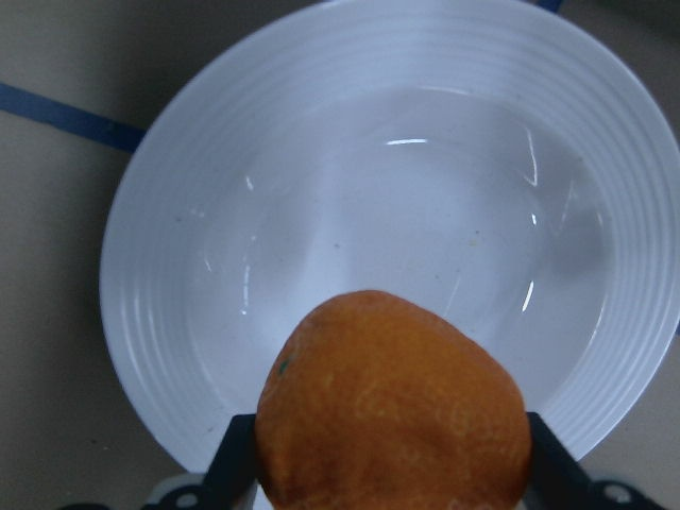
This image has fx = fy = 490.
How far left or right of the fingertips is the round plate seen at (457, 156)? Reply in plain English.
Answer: 1.2 inches right, approximately.
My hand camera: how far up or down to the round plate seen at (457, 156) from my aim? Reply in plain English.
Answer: Estimate: 3.6 inches up.
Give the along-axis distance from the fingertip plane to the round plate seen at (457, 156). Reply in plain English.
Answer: 1.3 inches from the fingertips.
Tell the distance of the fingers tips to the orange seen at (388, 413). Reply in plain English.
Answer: The gap is 1.6 inches.
